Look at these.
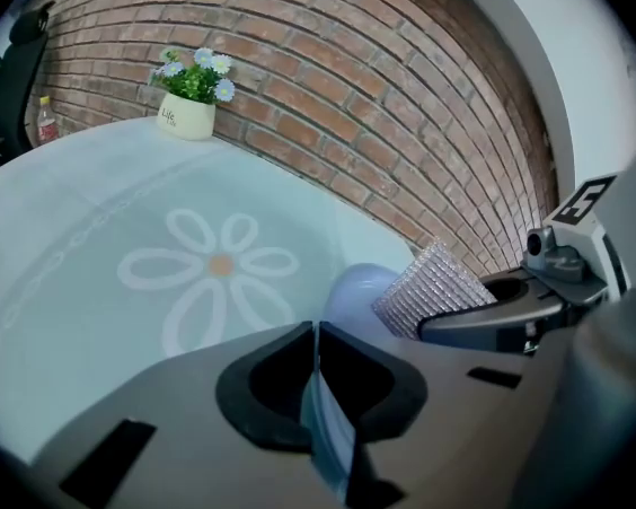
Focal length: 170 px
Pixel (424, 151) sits 35.3 cm from the camera.
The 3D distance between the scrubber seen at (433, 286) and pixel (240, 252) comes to 17.0 cm.
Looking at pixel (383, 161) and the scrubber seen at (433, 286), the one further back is pixel (383, 161).
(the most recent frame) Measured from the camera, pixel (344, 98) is 28.0 cm away.
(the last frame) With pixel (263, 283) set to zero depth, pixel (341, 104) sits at 14.2 cm.
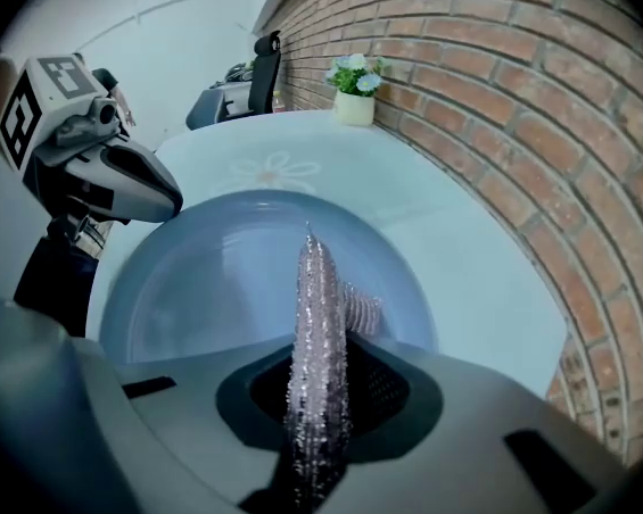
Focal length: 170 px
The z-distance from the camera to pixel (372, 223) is 18.3 cm.
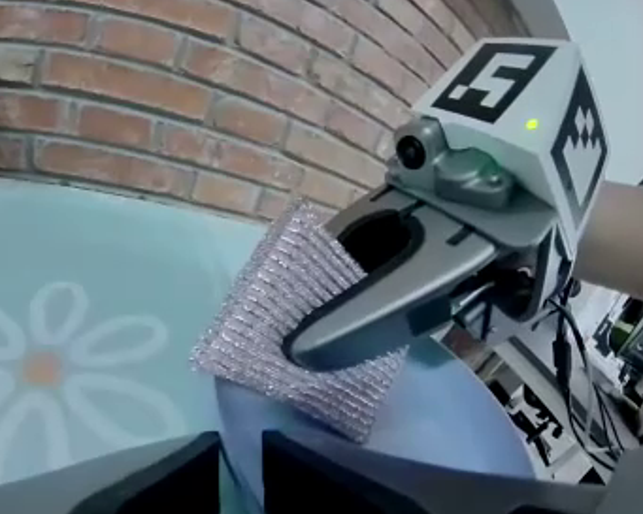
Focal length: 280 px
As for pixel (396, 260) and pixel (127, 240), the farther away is pixel (127, 240).
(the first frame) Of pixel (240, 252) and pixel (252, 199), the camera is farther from pixel (252, 199).
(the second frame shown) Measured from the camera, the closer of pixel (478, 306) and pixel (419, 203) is pixel (478, 306).
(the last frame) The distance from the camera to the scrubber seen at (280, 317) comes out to 12.4 cm.
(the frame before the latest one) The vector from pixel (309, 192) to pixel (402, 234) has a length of 12.2 cm.
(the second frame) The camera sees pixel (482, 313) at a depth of 12.6 cm.
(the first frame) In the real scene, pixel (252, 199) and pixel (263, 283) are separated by 13.7 cm, point to point.
